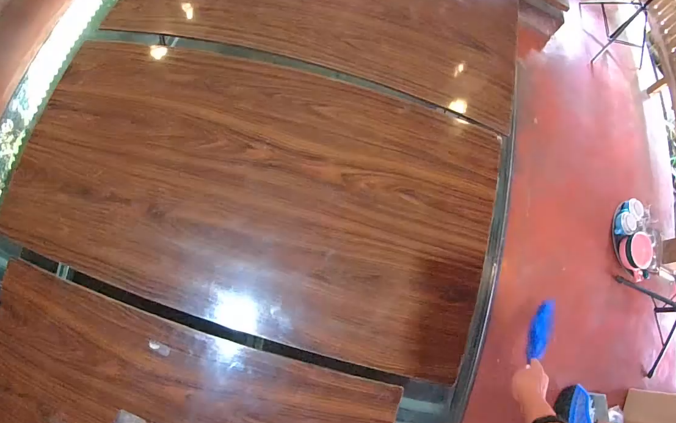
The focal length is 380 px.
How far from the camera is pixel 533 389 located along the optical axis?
20.73 inches

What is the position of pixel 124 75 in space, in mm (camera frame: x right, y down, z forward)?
(-521, -355, 779)

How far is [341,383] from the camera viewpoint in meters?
0.656

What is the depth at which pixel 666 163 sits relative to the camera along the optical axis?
1.362 m

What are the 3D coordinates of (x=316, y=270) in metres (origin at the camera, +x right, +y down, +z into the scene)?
(-0.041, 0.113, 0.712)

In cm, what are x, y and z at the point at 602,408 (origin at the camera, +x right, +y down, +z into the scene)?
(99.1, 68.5, 98.2)

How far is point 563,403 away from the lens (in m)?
1.005

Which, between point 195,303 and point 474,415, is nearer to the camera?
point 195,303

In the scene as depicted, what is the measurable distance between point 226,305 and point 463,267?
0.491 metres

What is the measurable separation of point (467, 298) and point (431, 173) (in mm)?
280

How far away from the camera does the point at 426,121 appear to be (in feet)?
2.746

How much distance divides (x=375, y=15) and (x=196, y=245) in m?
0.720

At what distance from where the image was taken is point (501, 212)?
3.894 feet

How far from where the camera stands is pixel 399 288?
2.377ft

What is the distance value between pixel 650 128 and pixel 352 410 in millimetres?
1920

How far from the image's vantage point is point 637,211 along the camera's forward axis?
116.6 centimetres

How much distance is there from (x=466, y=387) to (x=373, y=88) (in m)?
0.942

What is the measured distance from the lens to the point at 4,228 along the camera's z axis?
26.56 inches

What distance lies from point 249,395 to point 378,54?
2.678 feet
